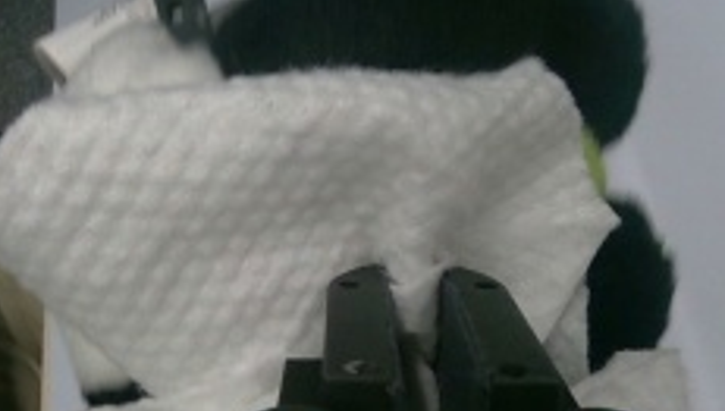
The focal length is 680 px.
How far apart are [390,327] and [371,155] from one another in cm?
3.2

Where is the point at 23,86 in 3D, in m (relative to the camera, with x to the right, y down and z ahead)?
(-0.576, -0.201, 1.159)

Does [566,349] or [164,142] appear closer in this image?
[164,142]

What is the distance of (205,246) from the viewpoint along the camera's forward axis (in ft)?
0.38

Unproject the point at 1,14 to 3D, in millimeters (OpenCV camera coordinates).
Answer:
(-648, -342, 1234)

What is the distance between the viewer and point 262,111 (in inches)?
4.10

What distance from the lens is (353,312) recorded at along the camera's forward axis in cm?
9.3

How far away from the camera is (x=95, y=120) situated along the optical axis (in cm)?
10.2

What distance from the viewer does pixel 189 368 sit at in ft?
0.41

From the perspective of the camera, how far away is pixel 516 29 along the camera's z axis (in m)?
0.15

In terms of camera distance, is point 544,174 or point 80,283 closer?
point 80,283

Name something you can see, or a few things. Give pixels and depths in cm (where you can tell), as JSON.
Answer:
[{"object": "white textured wipe", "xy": [274, 208], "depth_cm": 11.4}, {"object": "panda", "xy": [431, 4]}]

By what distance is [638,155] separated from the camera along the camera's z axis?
0.28 m

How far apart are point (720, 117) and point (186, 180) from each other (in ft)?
0.84

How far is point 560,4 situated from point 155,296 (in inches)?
3.82

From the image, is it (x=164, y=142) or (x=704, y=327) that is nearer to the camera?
(x=164, y=142)

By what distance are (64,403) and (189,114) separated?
0.17m

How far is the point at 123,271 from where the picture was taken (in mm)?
112
